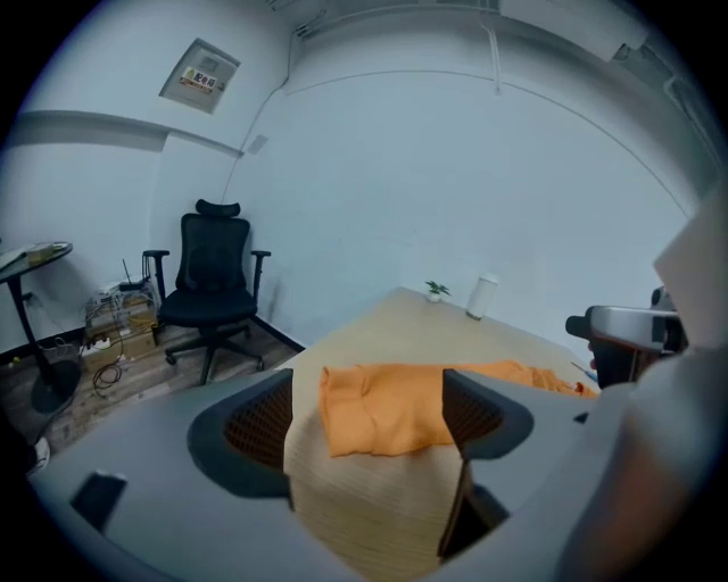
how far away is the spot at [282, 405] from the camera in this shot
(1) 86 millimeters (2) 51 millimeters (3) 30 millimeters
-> (1) 86 millimeters
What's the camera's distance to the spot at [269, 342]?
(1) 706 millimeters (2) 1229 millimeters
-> (2) 1229 millimeters
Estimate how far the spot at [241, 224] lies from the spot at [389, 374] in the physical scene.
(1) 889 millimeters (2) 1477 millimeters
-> (2) 1477 millimeters
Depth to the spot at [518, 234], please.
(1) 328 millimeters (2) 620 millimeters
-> (2) 620 millimeters
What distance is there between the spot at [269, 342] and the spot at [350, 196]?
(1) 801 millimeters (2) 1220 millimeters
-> (2) 1220 millimeters
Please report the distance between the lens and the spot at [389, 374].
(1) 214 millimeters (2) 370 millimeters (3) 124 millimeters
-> (1) 214 millimeters
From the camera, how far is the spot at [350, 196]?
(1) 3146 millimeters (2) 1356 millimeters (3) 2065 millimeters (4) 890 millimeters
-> (4) 890 millimeters
